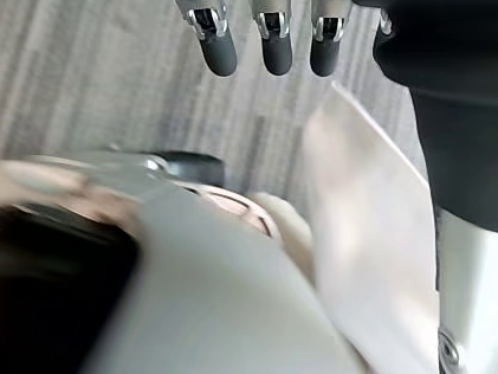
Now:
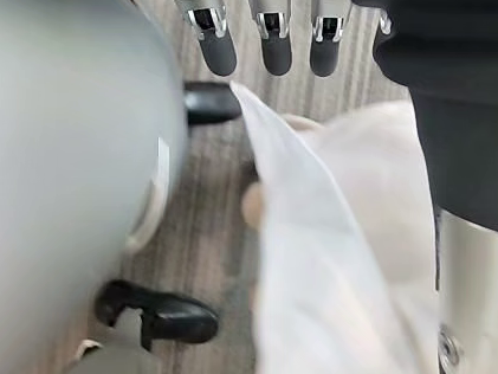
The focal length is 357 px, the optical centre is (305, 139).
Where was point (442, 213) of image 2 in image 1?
on the gripper
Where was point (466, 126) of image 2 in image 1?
on the gripper
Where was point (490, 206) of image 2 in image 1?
on the gripper
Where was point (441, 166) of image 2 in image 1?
on the gripper
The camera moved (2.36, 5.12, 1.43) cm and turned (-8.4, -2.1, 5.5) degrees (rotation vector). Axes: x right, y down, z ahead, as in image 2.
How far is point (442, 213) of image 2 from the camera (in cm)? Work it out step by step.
Same point in image 1: it moves with the camera, so can't triangulate
Depth by eye ≈ 7.4 cm
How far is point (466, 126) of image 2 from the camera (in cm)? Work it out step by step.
Same point in image 1: it moves with the camera, so can't triangulate
Depth by eye ≈ 6.2 cm
